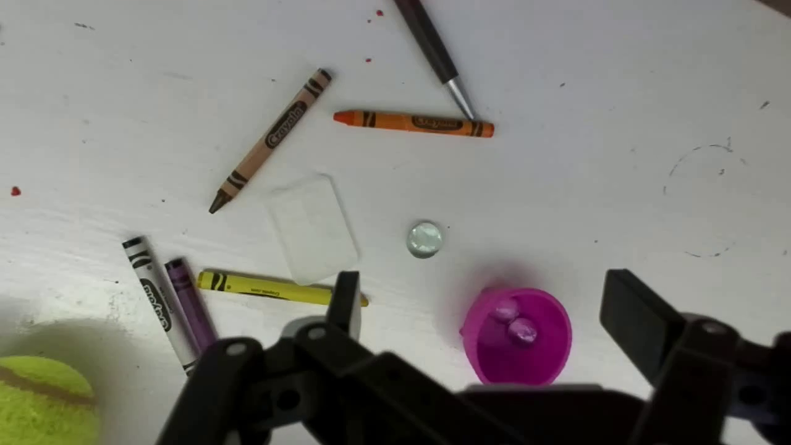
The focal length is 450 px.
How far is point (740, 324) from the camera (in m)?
0.32
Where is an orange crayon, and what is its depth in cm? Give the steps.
Location: (395, 120)
Opposite edges: (333, 116), (494, 129)
Apparent size = √((494 - 333)² + (129 - 116)²) = 162 px
True size ≈ 9.1 cm
Depth = focal length × true size / apparent size = 450 × 9.1 / 162 = 25.3 cm
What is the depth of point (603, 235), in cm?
28.9
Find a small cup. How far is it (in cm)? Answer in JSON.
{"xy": [517, 359], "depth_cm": 27.0}
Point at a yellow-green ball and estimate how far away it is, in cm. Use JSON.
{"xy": [46, 411], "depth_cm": 18.1}
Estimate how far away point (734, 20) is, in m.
0.29
